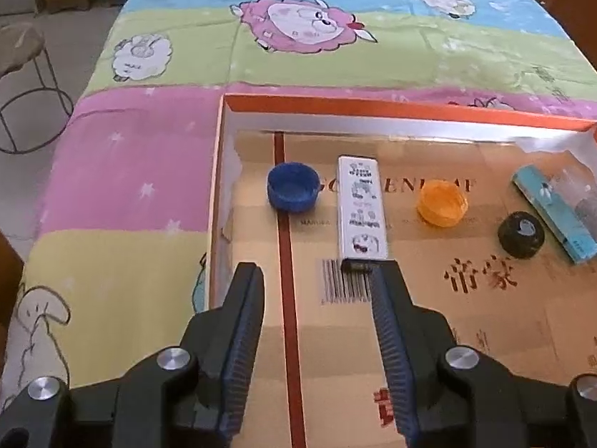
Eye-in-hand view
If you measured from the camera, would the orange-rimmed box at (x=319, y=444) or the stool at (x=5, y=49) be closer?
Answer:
the orange-rimmed box
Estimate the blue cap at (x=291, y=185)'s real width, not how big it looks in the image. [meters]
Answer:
0.029 m
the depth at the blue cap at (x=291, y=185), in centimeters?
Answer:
25.1 cm or so.
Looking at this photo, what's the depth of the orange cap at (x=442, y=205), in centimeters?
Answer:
25.8 cm, roughly.
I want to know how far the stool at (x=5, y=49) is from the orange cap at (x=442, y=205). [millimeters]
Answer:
Roughly 1151 mm in a straight line.
